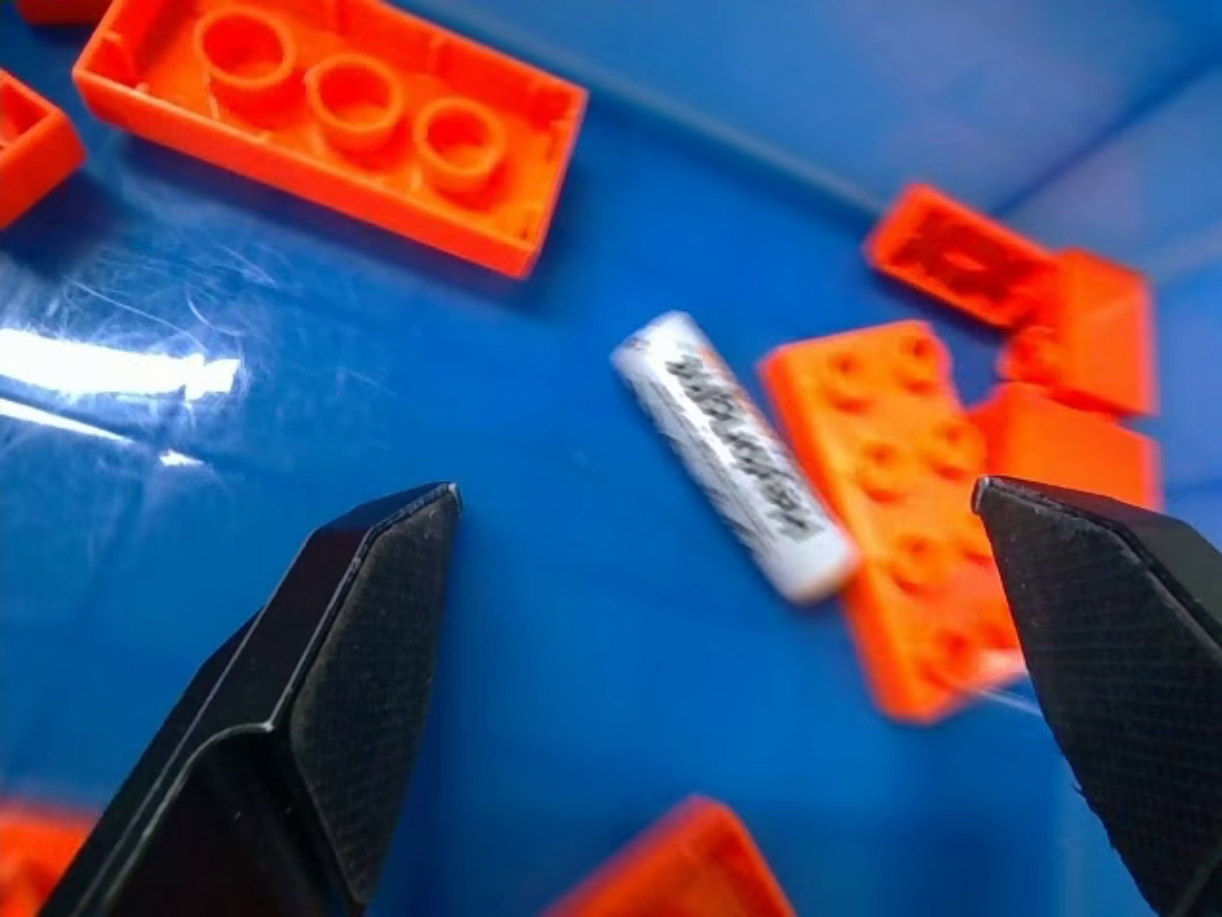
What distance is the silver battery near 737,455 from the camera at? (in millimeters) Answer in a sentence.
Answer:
The silver battery near 737,455 sits 109 mm from the camera.
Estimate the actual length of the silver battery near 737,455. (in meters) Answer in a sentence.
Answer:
The real-world length of the silver battery near 737,455 comes to approximately 0.048 m.
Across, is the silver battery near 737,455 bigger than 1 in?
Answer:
no
